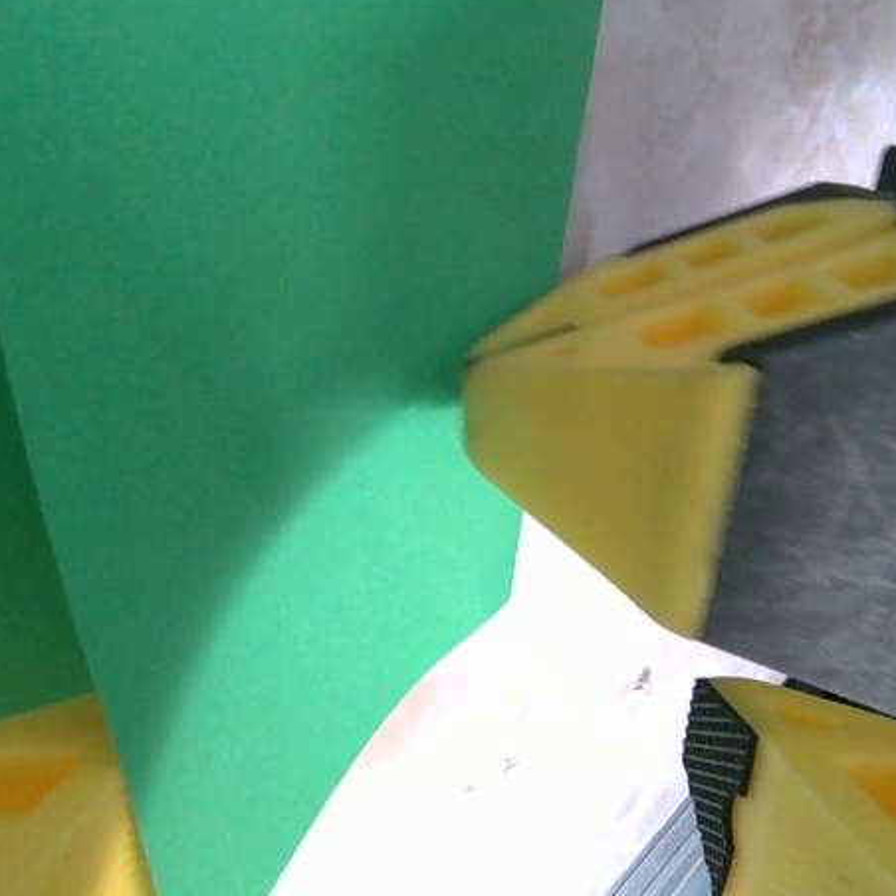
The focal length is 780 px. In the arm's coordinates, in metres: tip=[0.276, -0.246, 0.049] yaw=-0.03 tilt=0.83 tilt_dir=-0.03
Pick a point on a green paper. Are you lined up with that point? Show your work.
Green paper: pixel (266, 173)
Where the gripper would land if lowered straight down: (290, 590)
Offset right in the image ~ 0.003 m
Offset up in the image ~ 0.059 m
Image right, in the arm's axes = (cos(yaw), sin(yaw)) = (cos(-0.03), sin(-0.03)) = (1.000, -0.030)
Image up, in the arm's axes = (-sin(yaw), cos(yaw)) = (0.030, 1.000)
Move = offset right * image right + offset up * image up = 0.003 * (1.000, -0.030) + 0.059 * (0.030, 1.000) = (0.005, 0.059) m
New position = tip + move = (0.276, -0.246) + (0.005, 0.059) = (0.281, -0.187) m
Length of the move = sqrt(0.005**2 + 0.059**2) = 0.059 m
Lined up (within 0.02 m)? 0.059 >= 0.02, so no
